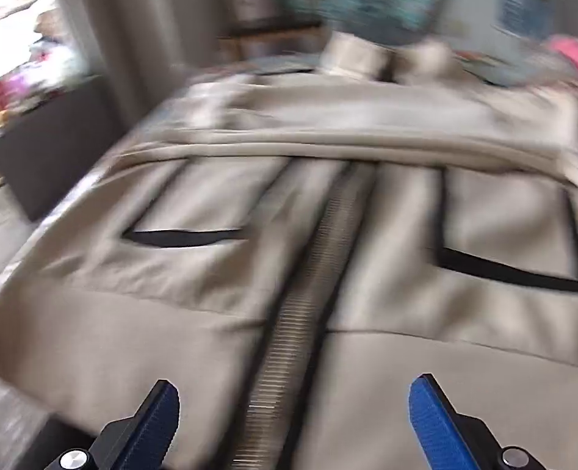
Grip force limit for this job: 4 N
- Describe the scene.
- A beige garment with black trim is spread out and fills most of the view, with a strip that looks like a zipper running down its middle. Two blue and black gripper fingers show at the bottom edge. The background is cluttered and blurry.
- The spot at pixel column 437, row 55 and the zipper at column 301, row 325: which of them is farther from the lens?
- The spot at pixel column 437, row 55
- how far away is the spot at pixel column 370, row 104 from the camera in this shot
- 398 millimetres
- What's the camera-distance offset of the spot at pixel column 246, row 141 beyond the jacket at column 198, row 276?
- 134 millimetres
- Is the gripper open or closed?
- The gripper is open.
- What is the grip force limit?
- 4 N
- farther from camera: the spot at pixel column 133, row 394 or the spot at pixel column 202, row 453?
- The spot at pixel column 133, row 394
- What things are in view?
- Beige garment with black trim, gripper fingers, blurry background clutter
